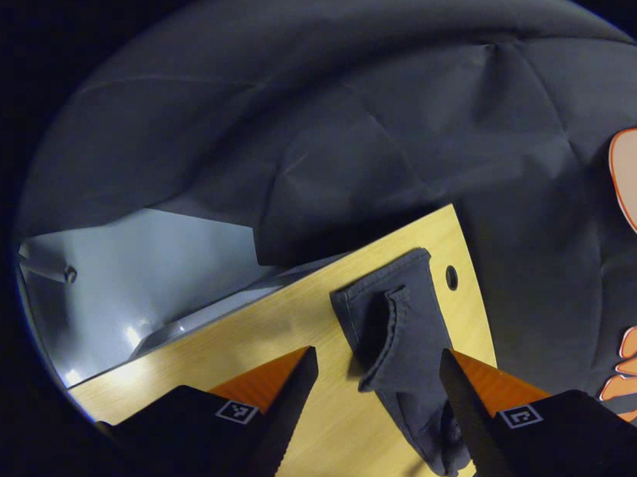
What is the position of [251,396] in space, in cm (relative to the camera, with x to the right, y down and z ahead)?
(-3.6, 7.8, 8.6)

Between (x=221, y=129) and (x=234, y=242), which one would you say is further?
(x=234, y=242)

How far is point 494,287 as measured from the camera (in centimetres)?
51.0

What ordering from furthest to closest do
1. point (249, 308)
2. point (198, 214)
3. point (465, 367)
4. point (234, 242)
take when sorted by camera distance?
point (234, 242) > point (198, 214) > point (249, 308) > point (465, 367)

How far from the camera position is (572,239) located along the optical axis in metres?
0.307

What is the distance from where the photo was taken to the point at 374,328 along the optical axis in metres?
0.267

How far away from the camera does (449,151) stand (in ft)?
1.558

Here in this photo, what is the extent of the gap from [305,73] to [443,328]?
0.571m

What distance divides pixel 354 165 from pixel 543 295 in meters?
0.610

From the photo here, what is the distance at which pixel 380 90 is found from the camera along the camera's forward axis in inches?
16.51

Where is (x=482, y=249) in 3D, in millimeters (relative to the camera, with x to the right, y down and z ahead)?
(412, 27, 520)

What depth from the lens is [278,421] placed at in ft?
0.238

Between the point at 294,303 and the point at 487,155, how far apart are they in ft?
1.714

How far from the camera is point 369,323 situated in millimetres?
265

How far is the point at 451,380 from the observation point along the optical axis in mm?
98

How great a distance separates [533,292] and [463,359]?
539 mm

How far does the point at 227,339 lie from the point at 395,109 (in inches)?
21.78

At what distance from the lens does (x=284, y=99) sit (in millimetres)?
410

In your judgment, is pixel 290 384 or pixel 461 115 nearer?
pixel 290 384

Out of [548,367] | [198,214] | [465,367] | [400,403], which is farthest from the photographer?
[198,214]

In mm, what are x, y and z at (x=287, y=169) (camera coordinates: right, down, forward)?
(-90, -208, 637)

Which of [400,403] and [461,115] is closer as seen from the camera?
[400,403]
